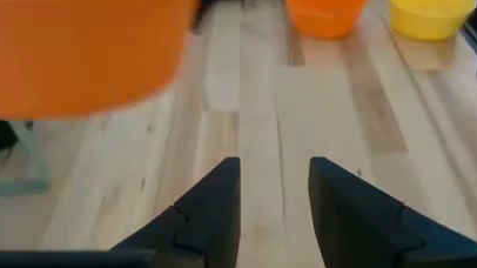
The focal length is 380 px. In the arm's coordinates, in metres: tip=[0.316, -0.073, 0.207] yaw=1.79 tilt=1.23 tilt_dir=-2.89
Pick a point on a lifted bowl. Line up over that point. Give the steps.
Lifted bowl: pixel (52, 19)
Spot straight below the gripper: below the picture
Error right in the picture: about -0.061 m
Error up in the picture: about 0.029 m
Picture right, in the arm's axes = (cos(yaw), sin(yaw)) = (cos(1.79), sin(1.79)) = (-0.217, 0.976)
Picture up, in the arm's axes = (-sin(yaw), cos(yaw)) = (-0.976, -0.217)
Move = error right * picture right + error up * picture up = -0.061 * (-0.217, 0.976) + 0.029 * (-0.976, -0.217) = (-0.015, -0.066) m
New position = tip + move = (0.316, -0.073) + (-0.015, -0.066) = (0.301, -0.139) m
Distance to move = sqrt((-0.015)^2 + (-0.066)^2) = 0.068 m
Lined up to begin with (within 0.02 m)? 0.068 >= 0.02, so no
